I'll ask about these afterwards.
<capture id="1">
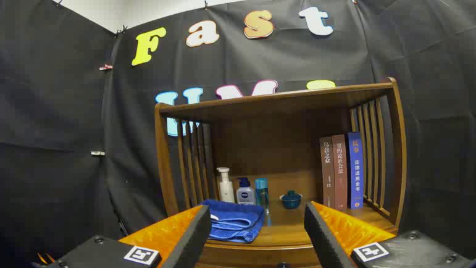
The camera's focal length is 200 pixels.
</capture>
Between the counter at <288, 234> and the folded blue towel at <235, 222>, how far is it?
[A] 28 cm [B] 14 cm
[B] 14 cm
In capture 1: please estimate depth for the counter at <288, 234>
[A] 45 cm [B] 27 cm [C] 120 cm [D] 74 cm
[A] 45 cm
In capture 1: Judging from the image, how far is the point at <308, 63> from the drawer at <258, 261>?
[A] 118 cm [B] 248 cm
[A] 118 cm
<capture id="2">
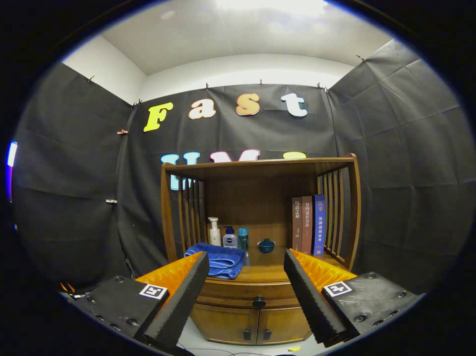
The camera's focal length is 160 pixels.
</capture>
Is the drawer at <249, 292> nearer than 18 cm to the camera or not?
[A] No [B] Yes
[A] No
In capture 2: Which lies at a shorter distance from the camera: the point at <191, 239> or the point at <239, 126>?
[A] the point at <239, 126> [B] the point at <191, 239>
[B] the point at <191, 239>
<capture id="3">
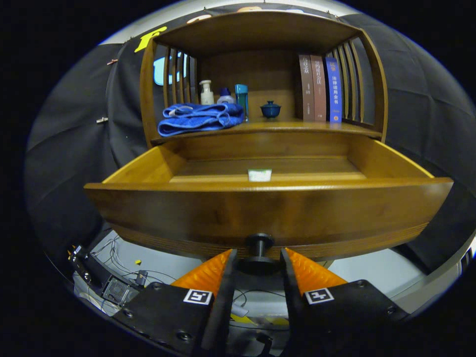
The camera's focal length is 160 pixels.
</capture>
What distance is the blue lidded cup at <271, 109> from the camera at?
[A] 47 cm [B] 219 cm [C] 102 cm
[A] 47 cm
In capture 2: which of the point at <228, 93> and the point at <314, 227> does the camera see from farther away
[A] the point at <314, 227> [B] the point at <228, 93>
[B] the point at <228, 93>
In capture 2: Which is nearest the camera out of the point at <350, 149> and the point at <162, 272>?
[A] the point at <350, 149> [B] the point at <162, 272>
[B] the point at <162, 272>
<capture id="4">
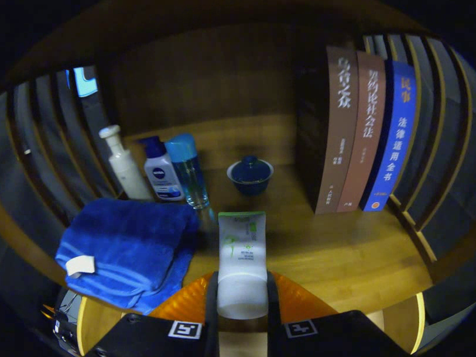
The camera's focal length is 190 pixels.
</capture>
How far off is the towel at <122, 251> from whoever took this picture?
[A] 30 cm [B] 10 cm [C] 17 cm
[C] 17 cm
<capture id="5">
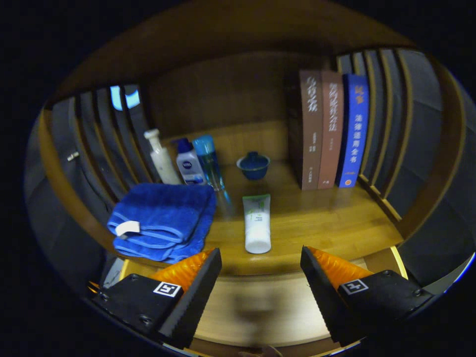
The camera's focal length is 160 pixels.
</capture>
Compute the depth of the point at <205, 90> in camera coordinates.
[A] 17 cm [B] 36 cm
[B] 36 cm
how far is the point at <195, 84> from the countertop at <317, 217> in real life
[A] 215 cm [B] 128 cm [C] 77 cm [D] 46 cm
[D] 46 cm
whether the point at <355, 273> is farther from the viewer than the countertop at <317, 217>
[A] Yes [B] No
[B] No
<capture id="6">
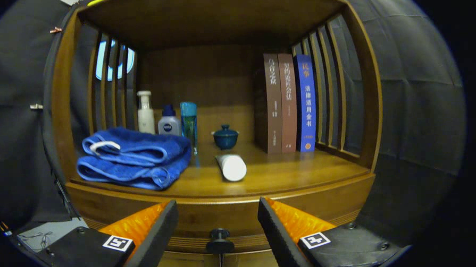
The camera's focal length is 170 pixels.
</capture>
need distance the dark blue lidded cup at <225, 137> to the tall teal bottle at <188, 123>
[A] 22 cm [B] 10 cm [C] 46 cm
[B] 10 cm
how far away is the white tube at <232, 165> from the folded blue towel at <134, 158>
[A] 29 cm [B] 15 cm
[B] 15 cm
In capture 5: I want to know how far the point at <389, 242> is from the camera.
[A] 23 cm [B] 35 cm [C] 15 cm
[C] 15 cm
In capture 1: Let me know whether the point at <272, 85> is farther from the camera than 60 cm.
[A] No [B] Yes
[B] Yes
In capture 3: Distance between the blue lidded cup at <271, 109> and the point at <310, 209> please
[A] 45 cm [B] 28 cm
[A] 45 cm
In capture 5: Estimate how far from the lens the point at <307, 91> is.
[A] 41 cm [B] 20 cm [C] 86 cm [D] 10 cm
[B] 20 cm
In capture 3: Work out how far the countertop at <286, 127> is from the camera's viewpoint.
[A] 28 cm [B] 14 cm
[A] 28 cm
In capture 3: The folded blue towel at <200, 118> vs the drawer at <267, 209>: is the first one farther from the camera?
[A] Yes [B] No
[A] Yes
